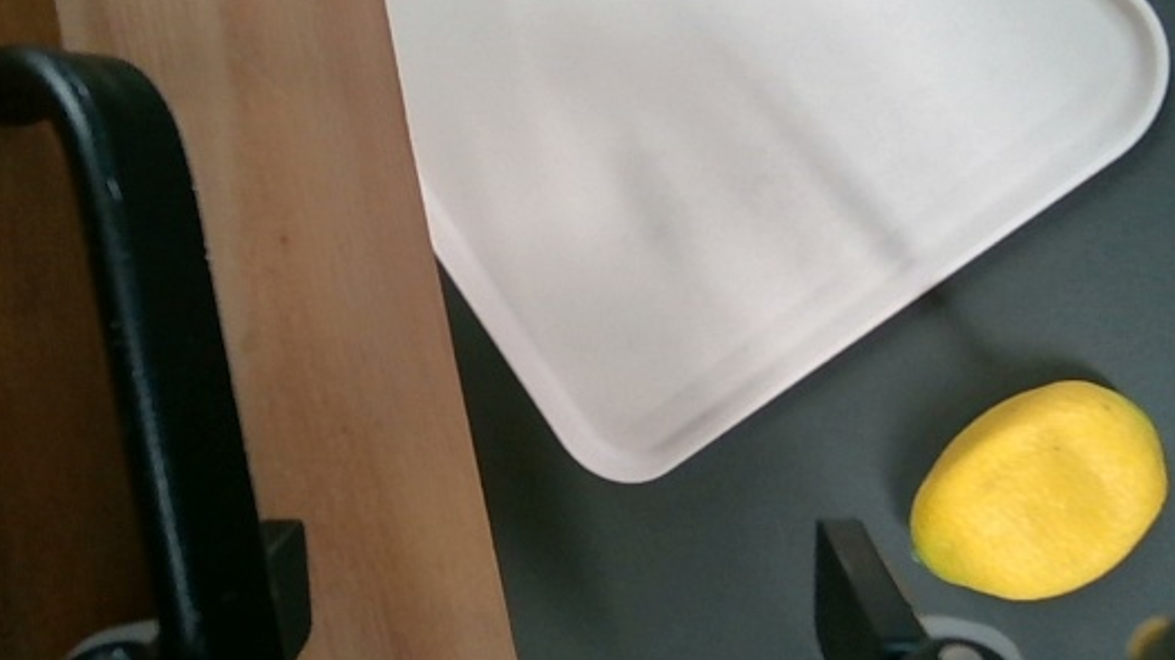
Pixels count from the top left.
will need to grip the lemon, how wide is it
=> Probably around 8.0 centimeters.
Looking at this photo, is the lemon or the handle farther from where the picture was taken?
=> I'd go with the lemon.
